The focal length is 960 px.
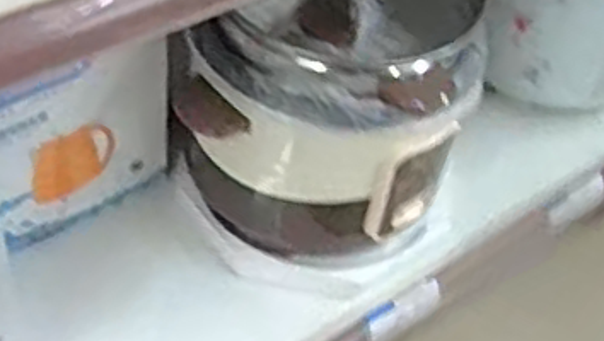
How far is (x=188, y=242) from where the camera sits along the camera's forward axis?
96.3cm

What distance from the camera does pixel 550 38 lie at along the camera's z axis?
3.456 ft

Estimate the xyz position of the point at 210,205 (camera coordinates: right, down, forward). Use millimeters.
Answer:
(-92, 35, 970)

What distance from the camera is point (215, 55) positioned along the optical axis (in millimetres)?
783

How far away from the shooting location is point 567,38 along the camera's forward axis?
3.450 feet

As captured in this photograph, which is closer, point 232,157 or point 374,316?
point 232,157

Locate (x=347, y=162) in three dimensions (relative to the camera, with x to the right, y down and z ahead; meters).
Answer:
(0.039, -0.007, 0.839)

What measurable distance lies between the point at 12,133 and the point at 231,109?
18.7cm

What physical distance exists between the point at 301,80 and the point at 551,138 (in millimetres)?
431

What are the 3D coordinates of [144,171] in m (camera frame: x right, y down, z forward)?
(-0.158, 0.001, 0.960)

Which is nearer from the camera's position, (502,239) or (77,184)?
(77,184)

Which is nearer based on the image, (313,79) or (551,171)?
(313,79)

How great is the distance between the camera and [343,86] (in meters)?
0.77

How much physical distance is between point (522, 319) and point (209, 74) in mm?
740

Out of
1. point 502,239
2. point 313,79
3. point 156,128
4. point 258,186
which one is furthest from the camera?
point 502,239

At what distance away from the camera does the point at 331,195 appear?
2.808 feet

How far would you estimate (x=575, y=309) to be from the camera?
52.73 inches

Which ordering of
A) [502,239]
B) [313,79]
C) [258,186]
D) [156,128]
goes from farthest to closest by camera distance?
[502,239] > [156,128] > [258,186] > [313,79]

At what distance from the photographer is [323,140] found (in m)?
0.83

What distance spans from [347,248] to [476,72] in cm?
22.1

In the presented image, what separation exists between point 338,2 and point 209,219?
0.852 ft

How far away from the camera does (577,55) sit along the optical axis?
3.482ft

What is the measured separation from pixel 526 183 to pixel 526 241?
7.6 centimetres
